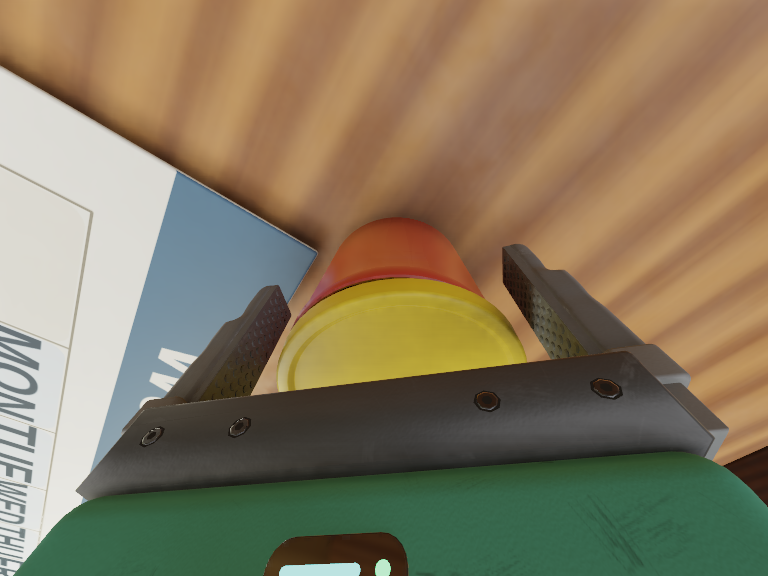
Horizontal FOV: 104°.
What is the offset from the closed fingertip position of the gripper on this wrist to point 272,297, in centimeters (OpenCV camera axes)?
(-5.7, 0.7, -0.6)

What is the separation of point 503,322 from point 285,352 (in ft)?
0.263

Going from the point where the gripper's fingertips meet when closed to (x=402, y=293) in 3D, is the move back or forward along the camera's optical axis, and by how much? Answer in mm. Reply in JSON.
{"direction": "back", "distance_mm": 54}

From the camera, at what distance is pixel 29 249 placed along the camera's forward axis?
0.629ft

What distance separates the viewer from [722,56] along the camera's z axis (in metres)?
0.142

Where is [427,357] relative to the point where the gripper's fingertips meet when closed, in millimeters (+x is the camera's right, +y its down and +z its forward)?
(15, 30, -35)

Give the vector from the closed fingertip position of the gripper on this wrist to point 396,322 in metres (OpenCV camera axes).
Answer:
(0.002, 0.015, -0.045)

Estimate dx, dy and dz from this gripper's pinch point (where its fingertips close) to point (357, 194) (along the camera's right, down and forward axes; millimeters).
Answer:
(-18, -53, 27)

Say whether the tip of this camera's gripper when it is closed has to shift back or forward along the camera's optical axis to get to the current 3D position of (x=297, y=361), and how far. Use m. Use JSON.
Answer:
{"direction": "back", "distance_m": 0.034}

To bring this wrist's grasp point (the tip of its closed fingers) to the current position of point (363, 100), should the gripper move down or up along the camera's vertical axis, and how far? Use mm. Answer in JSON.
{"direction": "up", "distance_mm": 94}

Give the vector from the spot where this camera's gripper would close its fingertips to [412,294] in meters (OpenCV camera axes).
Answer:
(0.007, 0.005, -0.054)

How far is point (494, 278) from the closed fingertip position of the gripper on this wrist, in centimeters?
8.9

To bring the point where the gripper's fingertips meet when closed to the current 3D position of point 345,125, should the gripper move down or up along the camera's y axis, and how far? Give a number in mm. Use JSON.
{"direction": "up", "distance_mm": 85}

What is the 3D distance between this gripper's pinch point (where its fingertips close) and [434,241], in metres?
0.032

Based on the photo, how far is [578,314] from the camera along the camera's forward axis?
3.51 inches

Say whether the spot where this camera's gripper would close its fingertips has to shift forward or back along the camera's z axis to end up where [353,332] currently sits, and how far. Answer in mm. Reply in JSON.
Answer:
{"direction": "back", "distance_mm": 43}

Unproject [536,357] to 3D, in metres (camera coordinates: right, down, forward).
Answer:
(0.121, 0.055, 0.238)

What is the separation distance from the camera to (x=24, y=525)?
39.2cm

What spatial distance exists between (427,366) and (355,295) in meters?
0.044

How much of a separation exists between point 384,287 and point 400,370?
0.040m
